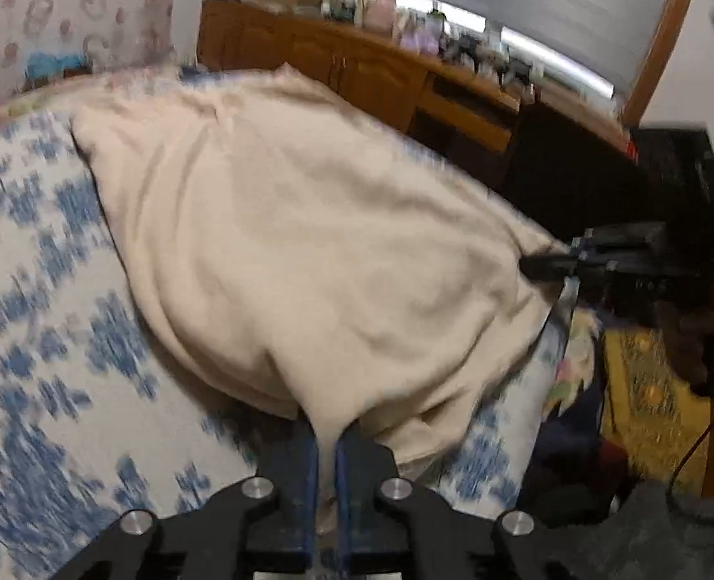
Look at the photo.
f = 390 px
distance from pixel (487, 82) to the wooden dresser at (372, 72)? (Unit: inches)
17.2

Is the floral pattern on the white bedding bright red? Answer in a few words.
No, it's blue.

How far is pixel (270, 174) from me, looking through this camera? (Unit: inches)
9.8

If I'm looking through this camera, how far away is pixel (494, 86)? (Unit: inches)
47.7

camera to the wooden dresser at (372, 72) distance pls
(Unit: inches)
53.0

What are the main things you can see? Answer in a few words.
Cloth, bed, wooden cabinet, window, grippers

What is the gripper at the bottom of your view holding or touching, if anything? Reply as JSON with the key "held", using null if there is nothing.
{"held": "beige cloth"}

